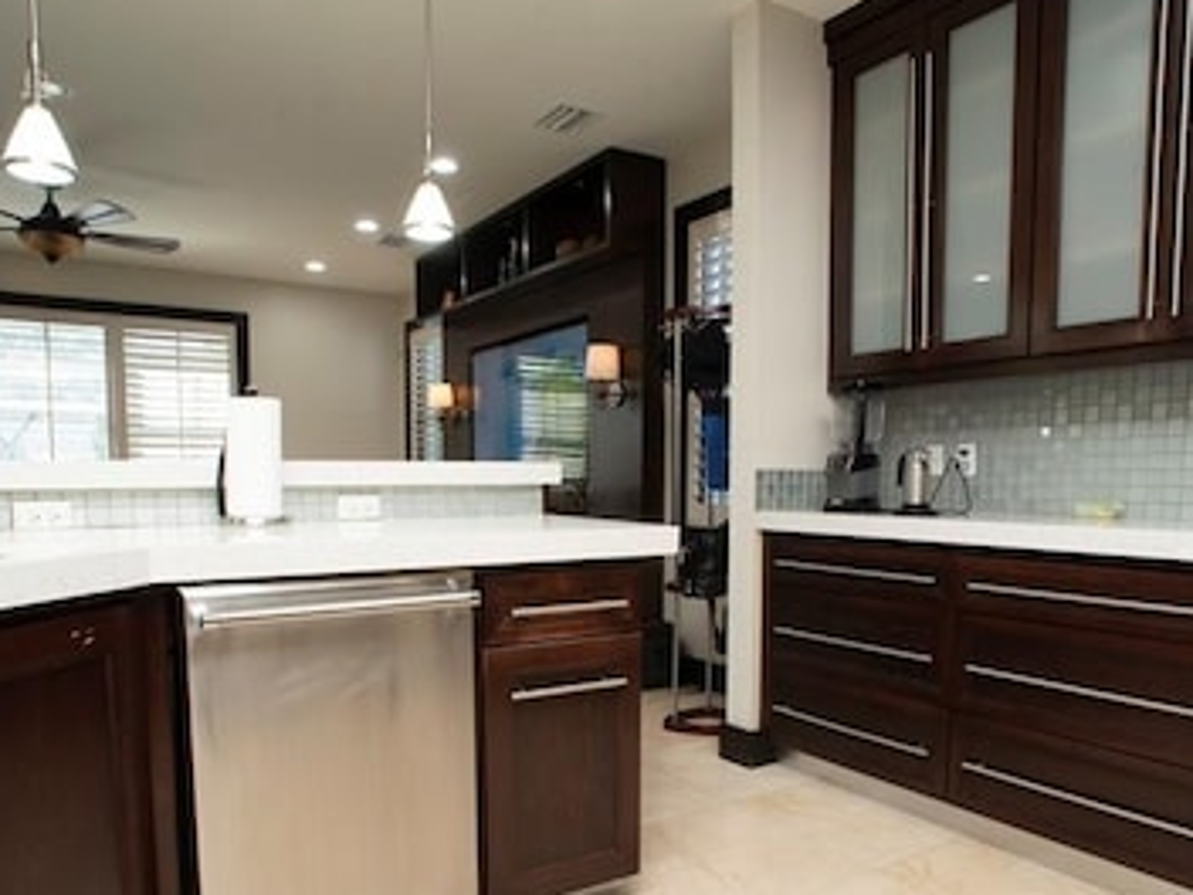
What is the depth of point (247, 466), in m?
1.995
